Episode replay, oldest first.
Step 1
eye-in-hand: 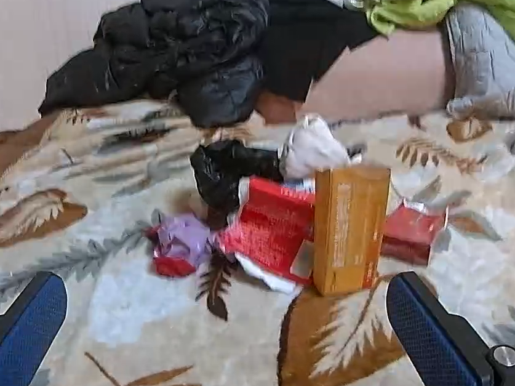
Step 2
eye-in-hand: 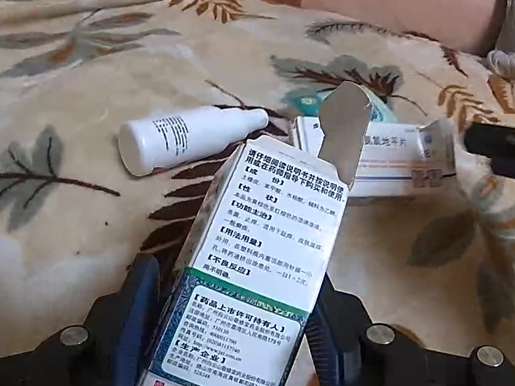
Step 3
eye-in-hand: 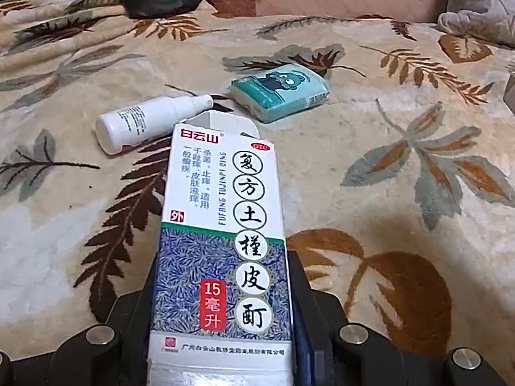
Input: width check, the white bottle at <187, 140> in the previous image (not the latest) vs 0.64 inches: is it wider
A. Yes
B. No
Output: A
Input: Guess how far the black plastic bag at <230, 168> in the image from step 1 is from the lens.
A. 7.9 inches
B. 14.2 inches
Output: B
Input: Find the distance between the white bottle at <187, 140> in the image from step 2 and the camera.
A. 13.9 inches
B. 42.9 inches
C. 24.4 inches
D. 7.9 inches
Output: D
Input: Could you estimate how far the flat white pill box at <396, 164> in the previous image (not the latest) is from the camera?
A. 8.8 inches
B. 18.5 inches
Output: A
